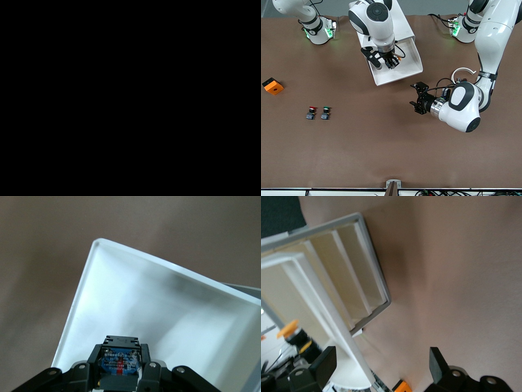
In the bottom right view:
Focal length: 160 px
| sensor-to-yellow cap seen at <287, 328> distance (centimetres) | 33.8 |
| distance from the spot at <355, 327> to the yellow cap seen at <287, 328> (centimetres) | 16.8 |
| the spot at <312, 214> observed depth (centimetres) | 61.9 |
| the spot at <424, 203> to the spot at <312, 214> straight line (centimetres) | 53.4 |
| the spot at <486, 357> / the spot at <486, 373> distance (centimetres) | 5.8 |
